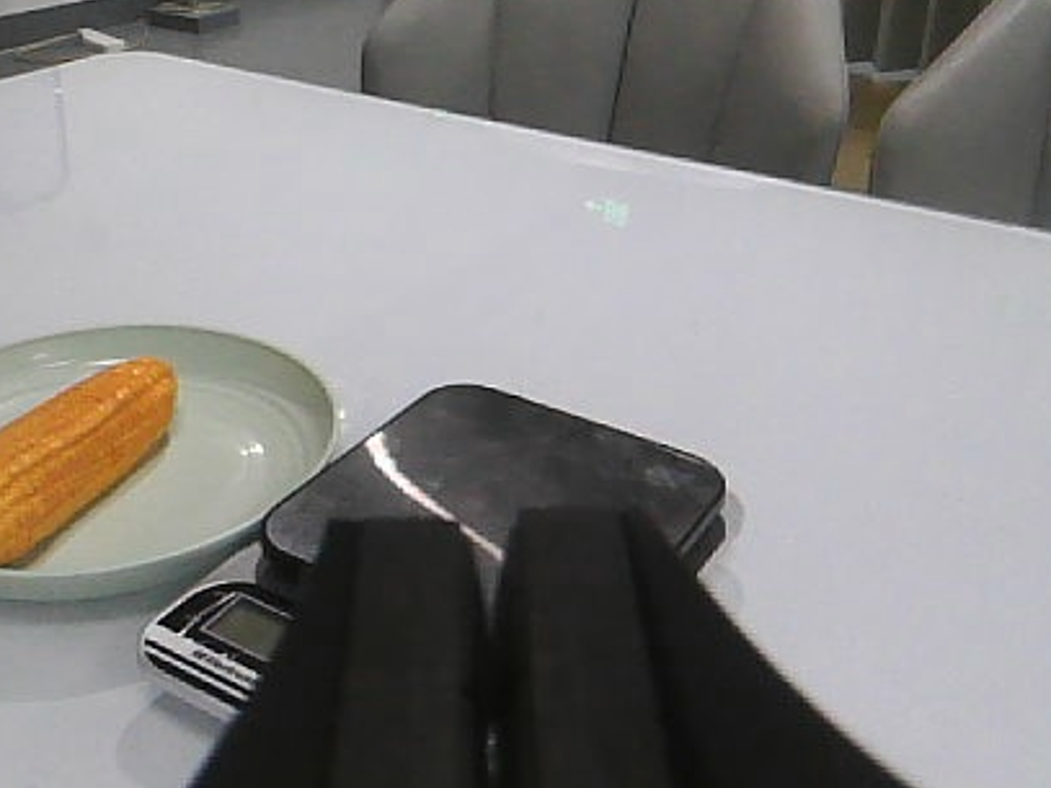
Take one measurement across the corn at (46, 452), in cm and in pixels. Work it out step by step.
Physical size ≈ 4.4 cm
Opposite edges: (19, 416), (86, 505)
Apparent size = sqrt((86 - 19)^2 + (505 - 416)^2) = 111 px
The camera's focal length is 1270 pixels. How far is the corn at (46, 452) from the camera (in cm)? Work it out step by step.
Depth = focal length * physical size / apparent size = 1270 * 4.4 / 111 = 50.3 cm
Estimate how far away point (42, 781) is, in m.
0.40
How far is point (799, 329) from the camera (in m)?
0.70
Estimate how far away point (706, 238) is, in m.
0.82
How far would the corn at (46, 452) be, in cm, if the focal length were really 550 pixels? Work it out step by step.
Depth = focal length * physical size / apparent size = 550 * 4.4 / 111 = 21.8 cm
